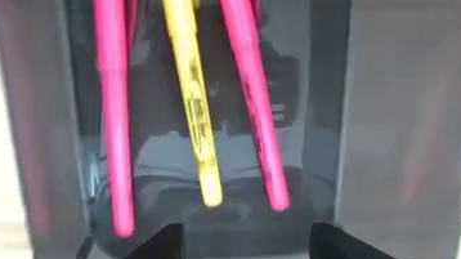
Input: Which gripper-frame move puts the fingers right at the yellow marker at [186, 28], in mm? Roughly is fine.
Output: Using the gripper's own axes, the move from the fingertips to the yellow marker at [186, 28] is 21 mm left, 53 mm up and 76 mm forward.
